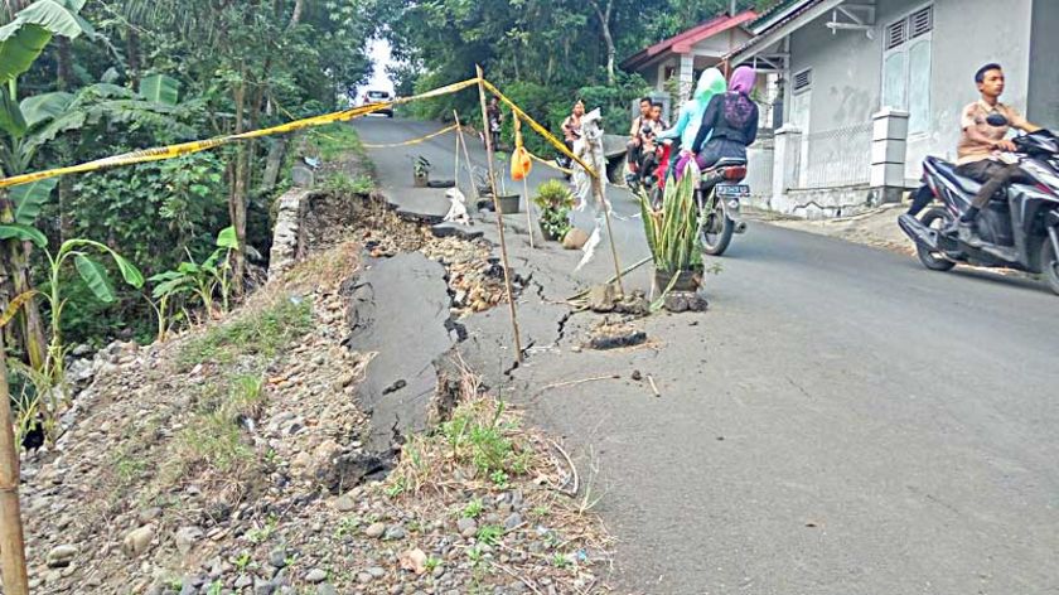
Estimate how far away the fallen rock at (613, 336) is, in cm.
530.1
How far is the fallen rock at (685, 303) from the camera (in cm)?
589.5
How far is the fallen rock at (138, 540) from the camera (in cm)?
442.6
